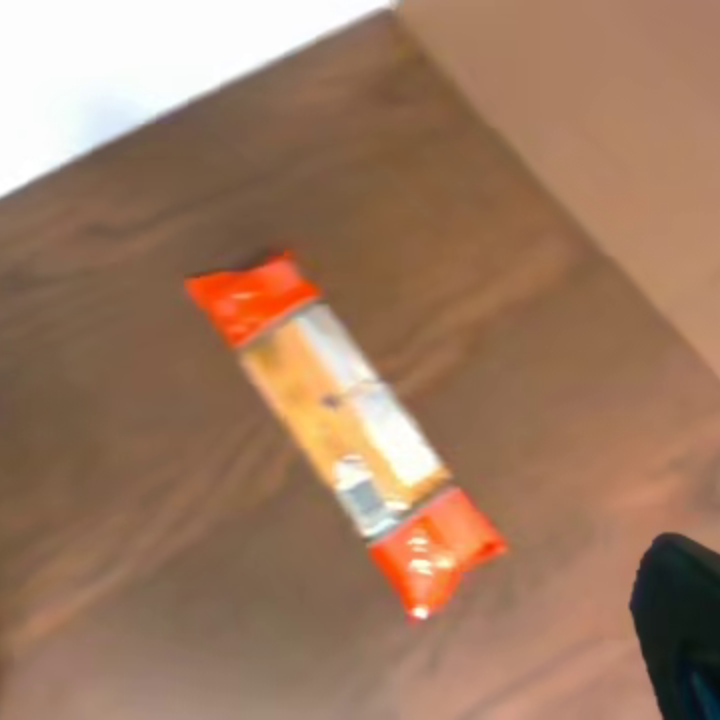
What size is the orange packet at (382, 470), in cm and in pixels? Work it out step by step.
Real span ≈ 30.1 cm
Opposite edges: (244, 268), (459, 582)
Span in pixels = √((459 - 244)² + (582 - 268)²) = 381 px
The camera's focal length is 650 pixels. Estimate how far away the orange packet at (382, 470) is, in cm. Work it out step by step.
Depth = focal length × real span / span in pixels = 650 × 30.1 / 381 = 51.4 cm
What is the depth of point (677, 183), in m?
0.50
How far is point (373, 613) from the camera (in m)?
0.49
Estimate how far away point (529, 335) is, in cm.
57.0
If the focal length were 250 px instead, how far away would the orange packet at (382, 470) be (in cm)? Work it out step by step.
Depth = focal length × real span / span in pixels = 250 × 30.1 / 381 = 19.8 cm
